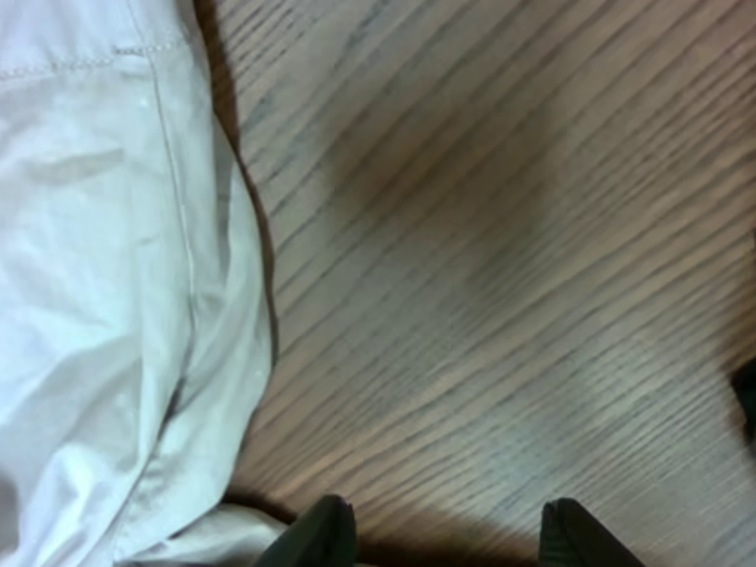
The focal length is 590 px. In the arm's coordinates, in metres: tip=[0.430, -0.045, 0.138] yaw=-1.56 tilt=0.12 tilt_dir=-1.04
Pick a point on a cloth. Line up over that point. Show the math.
Cloth: at (69, 317)
Spot straight below the gripper: (407, 266)
Error right in the picture ≈ -0.131 m
Error up in the picture ≈ -0.018 m
Picture right, in the arm's axes = (cos(yaw), sin(yaw)) = (cos(-1.56), sin(-1.56)) = (0.011, -1.000)
Picture up, in the arm's axes = (-sin(yaw), cos(yaw)) = (1.000, 0.011)
Move = error right · picture right + error up · picture up = -0.131 · (0.011, -1.000) + (-0.018) · (1.000, 0.011) = (-0.019, 0.131) m
New position = tip + move = (0.430, -0.045) + (-0.019, 0.131) = (0.411, 0.086) m
Distance to move = √((-0.019)² + 0.131²) = 0.132 m
Lined up before the move (within 0.02 m)? 0.132 ≥ 0.02, so no
